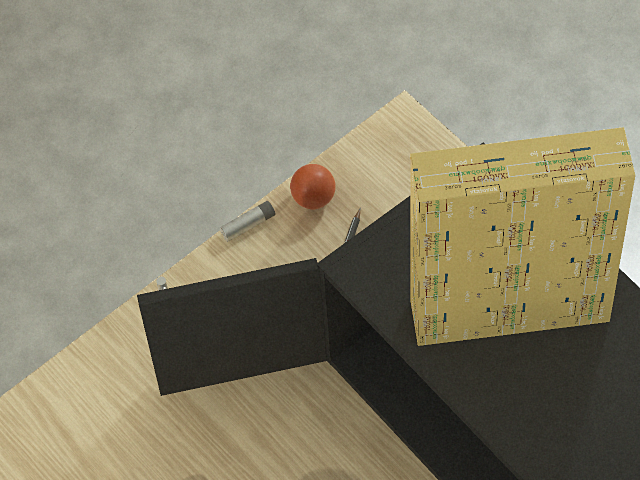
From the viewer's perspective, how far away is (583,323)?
7.167 feet

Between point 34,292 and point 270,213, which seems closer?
point 270,213

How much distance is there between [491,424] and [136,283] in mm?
1205

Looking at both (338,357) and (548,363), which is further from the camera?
(338,357)

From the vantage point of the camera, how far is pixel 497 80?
11.175ft

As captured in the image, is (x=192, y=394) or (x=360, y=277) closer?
(x=360, y=277)

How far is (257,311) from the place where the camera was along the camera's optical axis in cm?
229.2

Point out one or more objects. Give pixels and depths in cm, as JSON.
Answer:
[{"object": "ball", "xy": [312, 186], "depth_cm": 249.9}, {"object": "battery", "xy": [247, 221], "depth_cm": 251.6}]

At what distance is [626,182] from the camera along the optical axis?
1.944 m

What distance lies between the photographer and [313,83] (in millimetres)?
3418

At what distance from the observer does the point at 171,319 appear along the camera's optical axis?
226.5 centimetres

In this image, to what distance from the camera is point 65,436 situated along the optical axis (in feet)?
7.867

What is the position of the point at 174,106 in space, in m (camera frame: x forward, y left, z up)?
(3.405, 0.244, 0.224)

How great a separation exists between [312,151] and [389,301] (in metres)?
1.159

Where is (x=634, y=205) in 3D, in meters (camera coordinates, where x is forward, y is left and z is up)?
(3.271, -0.507, 0.056)

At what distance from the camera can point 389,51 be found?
135.64 inches

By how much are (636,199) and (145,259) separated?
0.798 m

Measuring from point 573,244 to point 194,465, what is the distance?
0.585 meters
